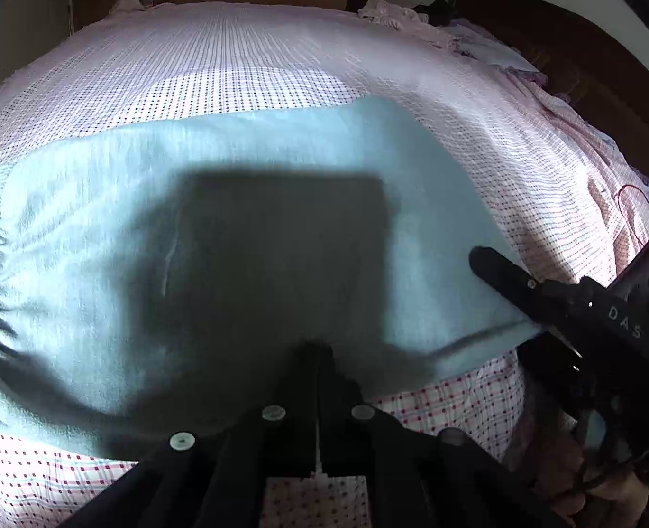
[request] Measure how far the checked bedsheet at 275,65 and the surface at 240,58 are from each other. Answer in centimeters.
[reply] 4.8 cm.
[request] Compare the surface at 185,82 with the checked bedsheet at 275,65: which one is closer to the camera?
[reply] The surface at 185,82.
[request] What depth does the camera see the surface at 223,239 at? Answer in centimeters.
[reply] 12.1 cm.
[request] Estimate how far from the lens the surface at 180,184 is. Answer in centimeters.
[reply] 12.9 cm.
[request] Given 70 cm, is the surface at 312,39 nearer the camera than that? Return a boolean.
[reply] True
[request] How far into the scene is the surface at 240,58, counting from the camera? Answer in centimeters.
[reply] 27.0 cm.
[request] What's the distance between the surface at 185,82 and the surface at 223,239? Answer in centimeters.
[reply] 20.5 cm.
